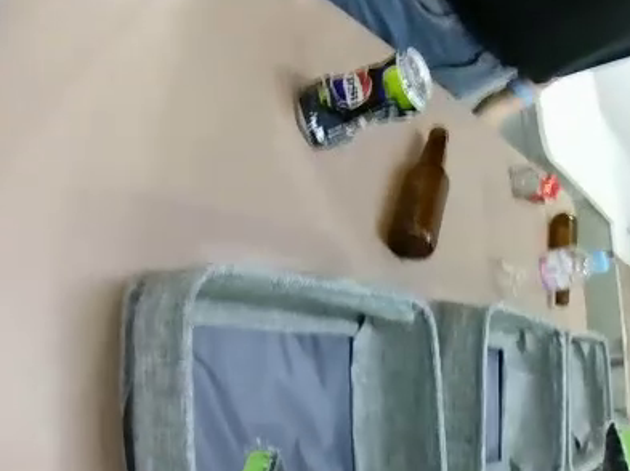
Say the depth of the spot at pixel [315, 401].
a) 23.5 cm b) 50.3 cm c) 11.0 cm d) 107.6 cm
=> b
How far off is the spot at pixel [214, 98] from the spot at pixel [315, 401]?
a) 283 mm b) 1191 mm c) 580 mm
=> a
